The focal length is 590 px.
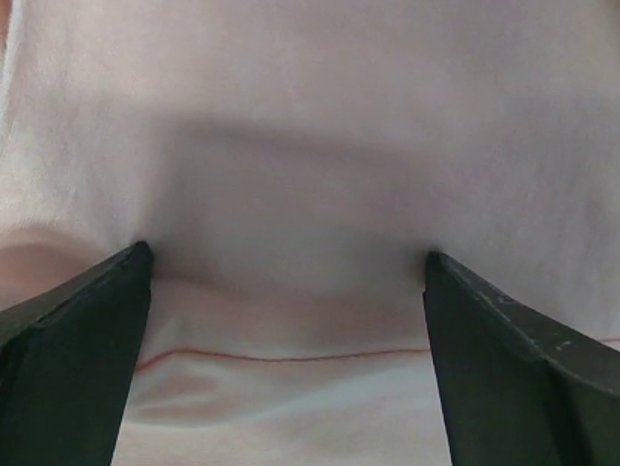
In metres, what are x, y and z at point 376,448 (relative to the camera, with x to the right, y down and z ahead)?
(0.021, 0.067, 0.188)

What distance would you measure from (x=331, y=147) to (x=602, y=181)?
6.7cm

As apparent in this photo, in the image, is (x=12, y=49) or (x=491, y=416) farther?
(x=12, y=49)

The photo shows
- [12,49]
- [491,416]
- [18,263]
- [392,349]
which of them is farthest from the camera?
[392,349]

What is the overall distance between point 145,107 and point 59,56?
2.1 cm

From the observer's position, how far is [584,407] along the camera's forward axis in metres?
0.065

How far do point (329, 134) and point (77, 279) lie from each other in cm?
6.2

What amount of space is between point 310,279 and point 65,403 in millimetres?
71

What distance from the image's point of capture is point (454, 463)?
122 mm

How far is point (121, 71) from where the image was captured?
126 mm

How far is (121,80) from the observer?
0.127m

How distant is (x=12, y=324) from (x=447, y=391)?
0.085 metres

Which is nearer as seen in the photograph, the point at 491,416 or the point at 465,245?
the point at 491,416

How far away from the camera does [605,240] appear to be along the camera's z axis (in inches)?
5.88

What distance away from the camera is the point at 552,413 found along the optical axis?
0.073m

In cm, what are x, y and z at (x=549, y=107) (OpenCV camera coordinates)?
(5.6, -2.9, 13.5)

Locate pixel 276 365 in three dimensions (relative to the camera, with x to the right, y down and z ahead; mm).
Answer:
(-9, 37, 167)

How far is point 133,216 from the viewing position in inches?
5.65

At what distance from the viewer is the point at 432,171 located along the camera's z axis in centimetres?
14.1

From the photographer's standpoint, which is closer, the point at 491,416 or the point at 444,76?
the point at 491,416

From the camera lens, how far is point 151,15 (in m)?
0.121

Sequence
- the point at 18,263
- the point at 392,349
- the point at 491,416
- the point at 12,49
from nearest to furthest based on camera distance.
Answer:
the point at 491,416, the point at 12,49, the point at 18,263, the point at 392,349

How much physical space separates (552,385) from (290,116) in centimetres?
8.2
